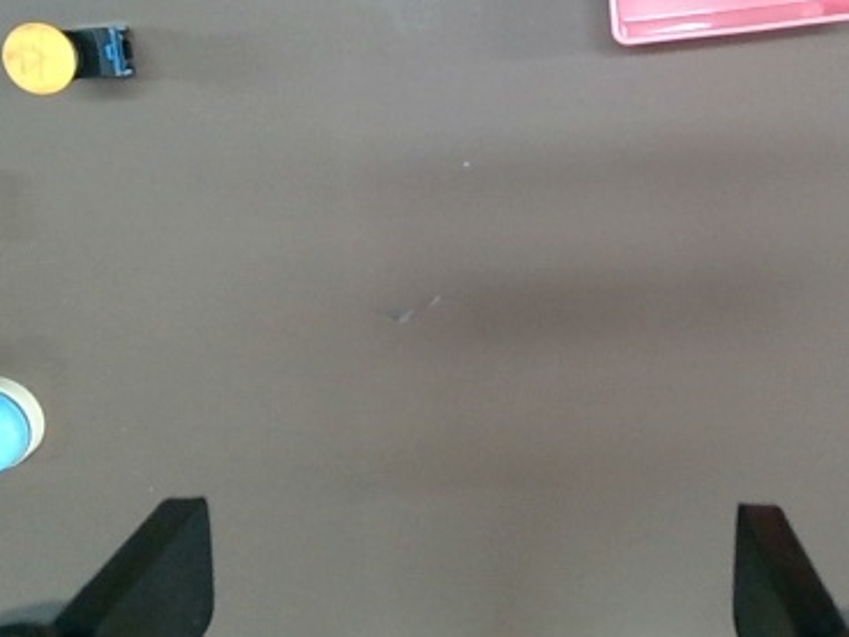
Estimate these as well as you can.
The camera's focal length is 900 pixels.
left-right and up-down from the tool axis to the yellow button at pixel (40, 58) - 25.0 centimeters left and 9.9 centimeters up
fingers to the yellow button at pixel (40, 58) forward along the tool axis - 32.0 centimeters
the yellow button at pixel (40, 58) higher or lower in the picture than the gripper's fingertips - higher
